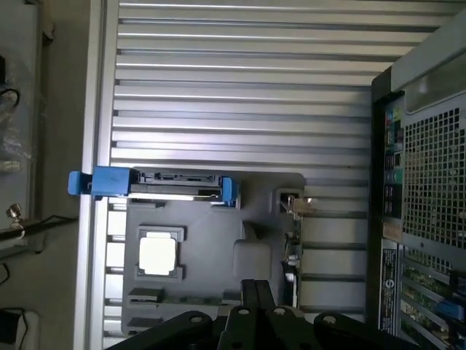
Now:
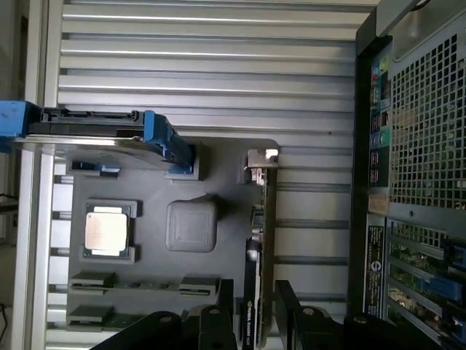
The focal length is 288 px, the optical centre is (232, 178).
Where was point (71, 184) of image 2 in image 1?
[124, 212]
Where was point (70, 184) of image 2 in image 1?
[123, 211]
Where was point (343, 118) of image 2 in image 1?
[360, 154]
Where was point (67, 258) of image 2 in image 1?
[121, 276]
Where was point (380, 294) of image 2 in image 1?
[393, 308]
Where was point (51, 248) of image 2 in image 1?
[106, 267]
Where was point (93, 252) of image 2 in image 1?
[146, 272]
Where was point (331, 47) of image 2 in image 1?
[350, 92]
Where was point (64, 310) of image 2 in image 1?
[119, 321]
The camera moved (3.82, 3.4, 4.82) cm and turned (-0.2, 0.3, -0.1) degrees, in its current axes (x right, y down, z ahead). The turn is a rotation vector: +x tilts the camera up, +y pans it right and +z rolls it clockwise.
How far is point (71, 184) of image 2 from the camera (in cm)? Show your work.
Match in image 1: (124, 212)
Lens distortion: small
Corrected for the turn = (124, 212) rotated by (0.2, -0.3, 0.1) degrees = (122, 211)
Disparity in x = 122 − 71 = 51 px
Pixels from centre = 122 − 232 = -110 px
Depth = (focal length × move right − pixels from centre × move ahead) / disparity = (288 × 3.82 − (-110) × 4.82) / 51 = (1100.16 − (-530.2)) / 51 = 1630.36 / 51 = 32.0 cm
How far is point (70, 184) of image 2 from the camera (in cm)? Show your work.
Match in image 1: (123, 211)
Lens distortion: small
Corrected for the turn = (123, 211) rotated by (0.2, -0.3, 0.1) degrees = (121, 210)
Disparity in x = 121 − 70 = 51 px
Pixels from centre = 121 − 232 = -111 px
Depth = (focal length × move right − pixels from centre × move ahead) / disparity = (288 × 3.82 − (-111) × 4.82) / 51 = (1100.16 − (-535.02)) / 51 = 1635.18 / 51 = 32.1 cm
